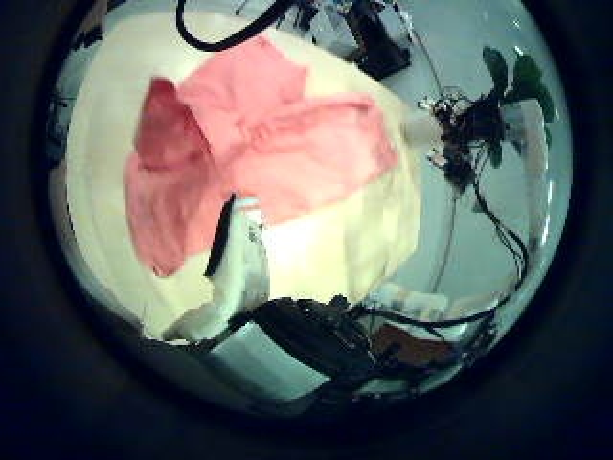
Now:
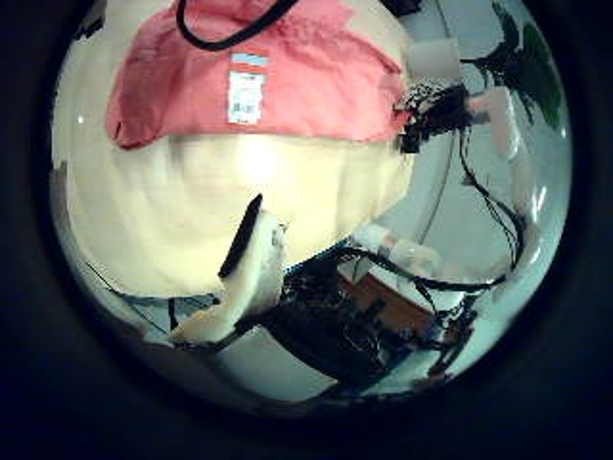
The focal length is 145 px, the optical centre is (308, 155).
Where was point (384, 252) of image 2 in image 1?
[398, 305]
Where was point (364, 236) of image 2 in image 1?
[380, 295]
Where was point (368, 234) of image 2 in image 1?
[383, 293]
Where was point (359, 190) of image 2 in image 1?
[372, 260]
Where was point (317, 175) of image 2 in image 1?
[338, 259]
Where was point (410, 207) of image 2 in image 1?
[423, 255]
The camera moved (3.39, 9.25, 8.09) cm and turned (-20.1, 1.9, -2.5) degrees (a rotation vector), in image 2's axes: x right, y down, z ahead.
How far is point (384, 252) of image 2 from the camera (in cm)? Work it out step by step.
Match in image 1: (398, 305)
Lens distortion: too large to triangulate
Depth: about 37.6 cm
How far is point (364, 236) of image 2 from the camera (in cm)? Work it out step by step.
Match in image 1: (380, 295)
Lens distortion: too large to triangulate
Depth: about 44.4 cm
